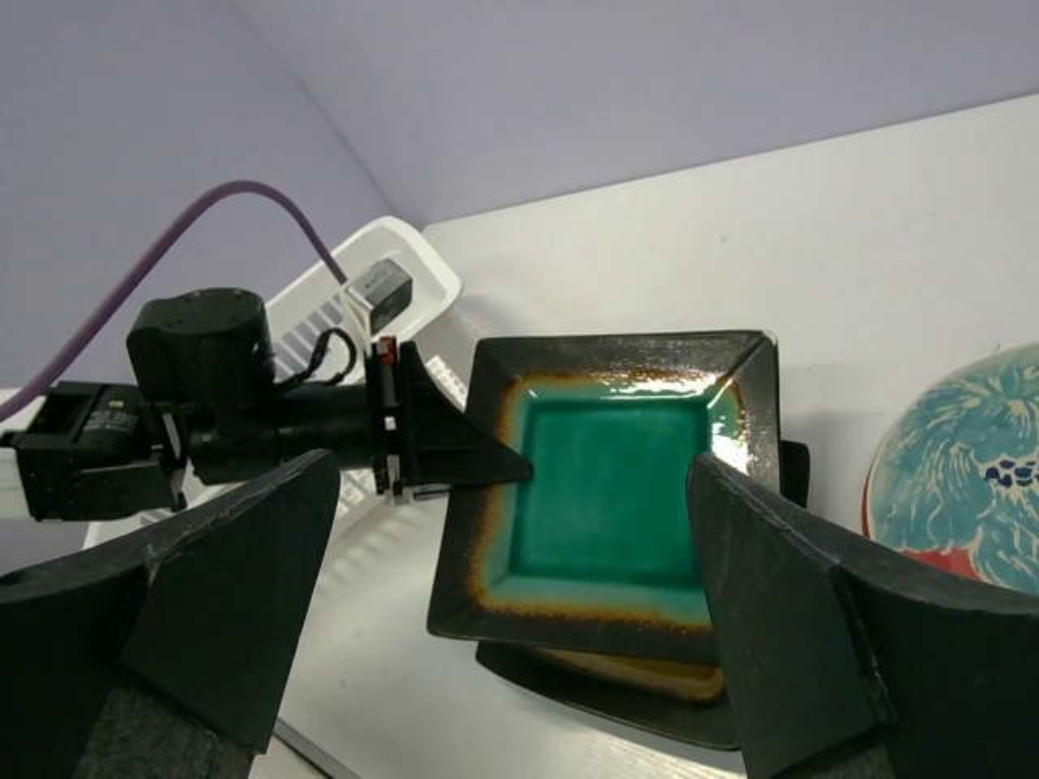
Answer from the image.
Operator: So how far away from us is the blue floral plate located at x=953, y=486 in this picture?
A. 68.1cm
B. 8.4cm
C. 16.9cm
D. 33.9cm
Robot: D
